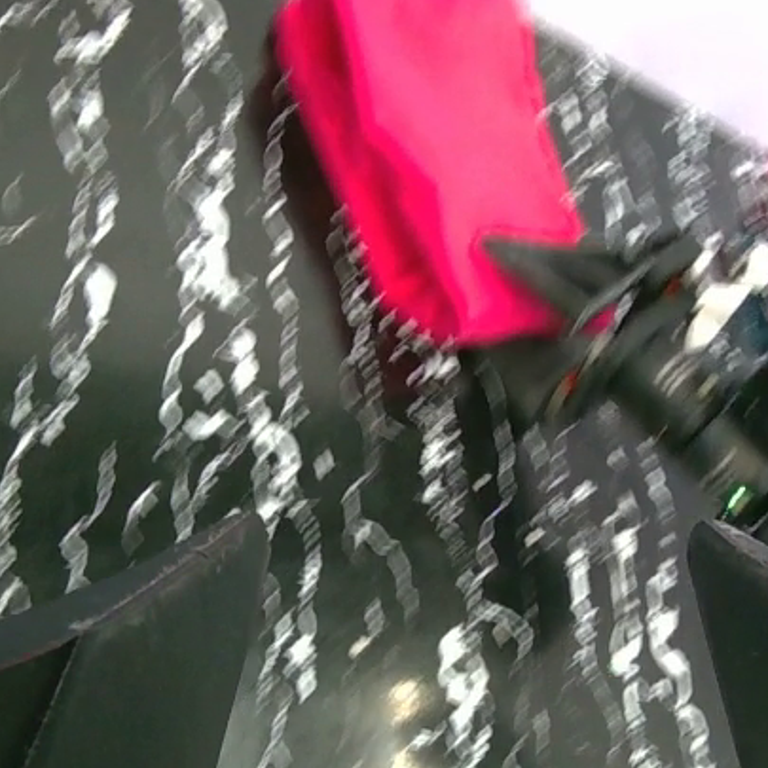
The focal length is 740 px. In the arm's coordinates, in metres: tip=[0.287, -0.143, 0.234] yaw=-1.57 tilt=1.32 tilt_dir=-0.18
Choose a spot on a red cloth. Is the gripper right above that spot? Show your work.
Red cloth: at (416, 88)
Where the gripper would land: (177, 650)
Error right in the image ≈ 0.062 m
Error up in the image ≈ 0.314 m
Image right, in the arm's axes = (cos(yaw), sin(yaw)) = (cos(-1.57), sin(-1.57)) = (0.001, -1.000)
Image up, in the arm's axes = (-sin(yaw), cos(yaw)) = (1.000, 0.001)
Move = error right × image right + error up × image up = 0.062 × (0.001, -1.000) + 0.314 × (1.000, 0.001) = (0.314, -0.062) m
New position = tip + move = (0.287, -0.143) + (0.314, -0.062) = (0.601, -0.205) m
Distance to move = √(0.314² + (-0.062)²) = 0.320 m
Lined up (within 0.02 m)? 0.320 ≥ 0.02, so no
